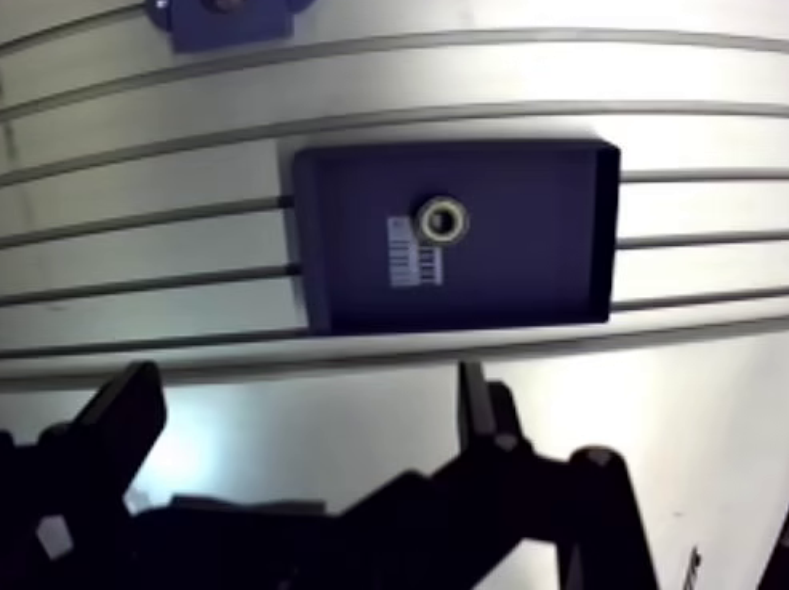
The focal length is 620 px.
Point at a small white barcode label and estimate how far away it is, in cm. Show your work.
Position in the image: (416, 271)
Edge pixels: (413, 230), (416, 286)
Apparent size = √((416 − 413)² + (286 − 230)²) = 56 px
Real size ≈ 4.0 cm
Distance = focal length × real size / apparent size = 620 × 4.0 / 56 = 44.3 cm
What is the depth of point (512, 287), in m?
0.432
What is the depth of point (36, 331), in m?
0.444
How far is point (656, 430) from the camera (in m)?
0.484
